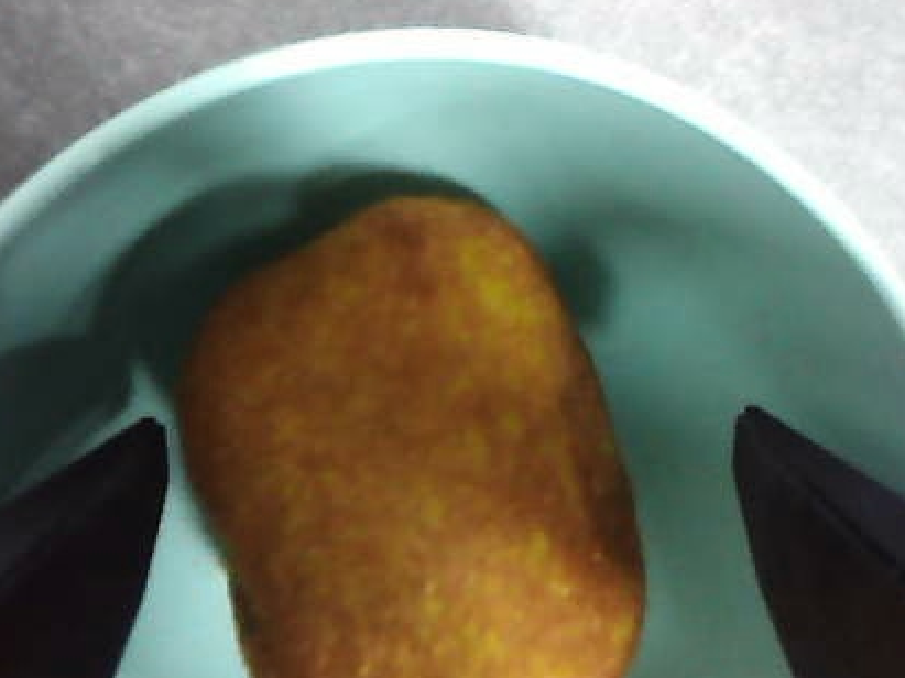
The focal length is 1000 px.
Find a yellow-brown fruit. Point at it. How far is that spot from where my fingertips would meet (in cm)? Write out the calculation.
Where the fingertips would meet: at (462, 442), depth: about 12.3 cm
Yellow-brown fruit: at (410, 465), depth: about 11.1 cm
Ahead = object depth - fingertip depth = 11.1 - 12.3 = -1.2 cm
Right of the fingertips: about -0.6 cm
Down from the fingertips: about 0.0 cm
Total distance = sqrt(ahead^2 + right^2 + down^2) = sqrt((-1.2)^2 + (-0.6)^2 + 0.0^2) = 1.3 cm
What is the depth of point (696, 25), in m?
0.172
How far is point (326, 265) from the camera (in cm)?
12.2
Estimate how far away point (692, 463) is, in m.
0.148
